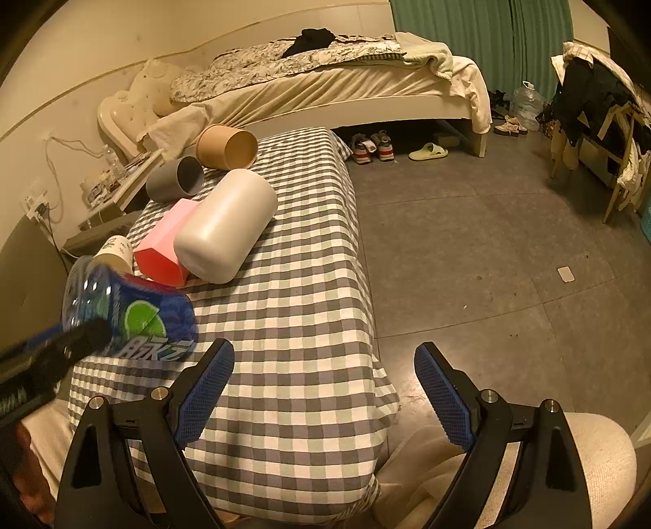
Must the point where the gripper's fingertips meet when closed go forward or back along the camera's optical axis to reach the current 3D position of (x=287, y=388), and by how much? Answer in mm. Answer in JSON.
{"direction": "forward", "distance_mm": 32}

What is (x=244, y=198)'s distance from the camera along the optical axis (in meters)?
0.218

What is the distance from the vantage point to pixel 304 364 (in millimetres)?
170

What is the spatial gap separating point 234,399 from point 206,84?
1672 mm

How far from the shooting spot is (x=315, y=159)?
35.1 cm

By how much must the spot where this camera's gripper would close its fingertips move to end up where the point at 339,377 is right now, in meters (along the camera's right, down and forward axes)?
(0.009, 0.033, 0.030)

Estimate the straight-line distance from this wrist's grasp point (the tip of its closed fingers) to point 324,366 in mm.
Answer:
47

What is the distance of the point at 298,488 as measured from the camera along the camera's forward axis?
11.5 centimetres

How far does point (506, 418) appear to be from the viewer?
0.179 ft

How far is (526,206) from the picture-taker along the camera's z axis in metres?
0.878

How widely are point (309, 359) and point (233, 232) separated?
0.123 m

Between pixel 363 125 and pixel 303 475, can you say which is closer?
pixel 303 475

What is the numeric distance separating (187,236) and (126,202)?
1018 mm

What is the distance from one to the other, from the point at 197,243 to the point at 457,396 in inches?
7.96

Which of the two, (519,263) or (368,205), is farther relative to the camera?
(368,205)

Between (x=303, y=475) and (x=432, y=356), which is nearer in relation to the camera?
(x=432, y=356)

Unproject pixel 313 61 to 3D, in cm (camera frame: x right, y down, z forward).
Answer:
(-5.9, -100.8, 87.5)

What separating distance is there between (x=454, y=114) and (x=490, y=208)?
55.4 cm

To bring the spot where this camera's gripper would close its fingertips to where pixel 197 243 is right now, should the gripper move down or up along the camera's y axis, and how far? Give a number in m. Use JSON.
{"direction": "up", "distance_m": 0.061}

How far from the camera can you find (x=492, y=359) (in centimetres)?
56.7

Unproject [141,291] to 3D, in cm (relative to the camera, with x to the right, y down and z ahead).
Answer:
(-12.6, 1.2, 13.8)

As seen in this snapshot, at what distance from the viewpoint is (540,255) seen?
0.713 meters

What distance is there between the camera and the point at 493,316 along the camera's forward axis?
0.640m

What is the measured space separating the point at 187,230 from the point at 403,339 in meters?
0.634

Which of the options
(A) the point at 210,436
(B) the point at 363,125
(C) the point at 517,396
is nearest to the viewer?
(A) the point at 210,436

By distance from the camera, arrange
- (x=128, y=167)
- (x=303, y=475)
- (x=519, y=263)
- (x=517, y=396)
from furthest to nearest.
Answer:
(x=128, y=167), (x=519, y=263), (x=517, y=396), (x=303, y=475)

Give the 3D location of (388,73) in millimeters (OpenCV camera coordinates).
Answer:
(300, -945, 883)
